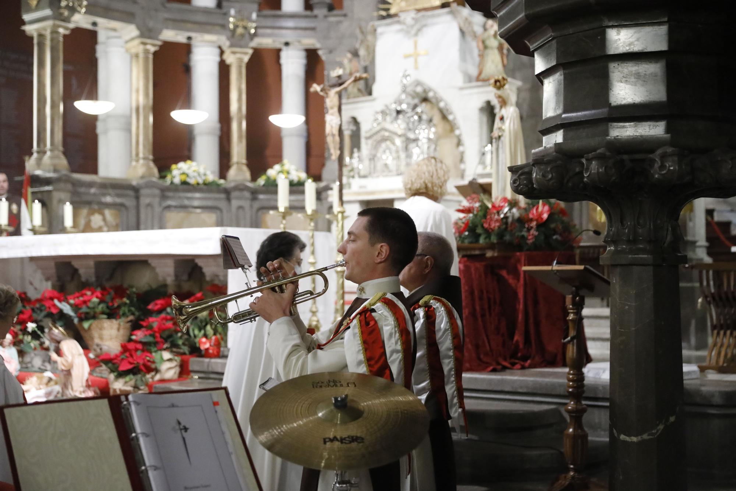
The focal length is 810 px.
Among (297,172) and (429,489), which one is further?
(297,172)

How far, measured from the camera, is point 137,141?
488 inches

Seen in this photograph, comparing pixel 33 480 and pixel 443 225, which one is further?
pixel 443 225

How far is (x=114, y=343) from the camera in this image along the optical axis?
625 centimetres

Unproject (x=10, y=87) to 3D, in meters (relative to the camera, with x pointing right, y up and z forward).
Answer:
(-5.31, 2.35, 12.09)

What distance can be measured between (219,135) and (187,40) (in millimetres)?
1744

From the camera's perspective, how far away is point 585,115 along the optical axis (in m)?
2.15

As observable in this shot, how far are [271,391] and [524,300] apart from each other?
4.32 m

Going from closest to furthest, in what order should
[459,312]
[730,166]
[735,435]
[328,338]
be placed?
[730,166]
[328,338]
[459,312]
[735,435]

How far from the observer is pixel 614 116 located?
6.91ft

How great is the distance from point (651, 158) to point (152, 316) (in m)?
4.89

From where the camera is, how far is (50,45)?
11320 millimetres

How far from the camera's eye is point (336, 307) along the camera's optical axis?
7004mm

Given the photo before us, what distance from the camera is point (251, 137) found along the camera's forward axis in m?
14.7

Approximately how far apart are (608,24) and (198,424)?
1.43 m

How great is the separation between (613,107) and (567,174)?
204 millimetres

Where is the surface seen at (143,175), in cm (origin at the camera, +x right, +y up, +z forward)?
(-338, 105, 1226)

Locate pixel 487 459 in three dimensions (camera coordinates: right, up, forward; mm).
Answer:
(652, -1166, 4445)

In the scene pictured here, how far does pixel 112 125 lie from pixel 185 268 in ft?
24.5

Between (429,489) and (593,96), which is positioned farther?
(429,489)

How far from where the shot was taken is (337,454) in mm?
1555

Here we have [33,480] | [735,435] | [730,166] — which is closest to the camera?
[33,480]

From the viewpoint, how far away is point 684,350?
23.0 ft
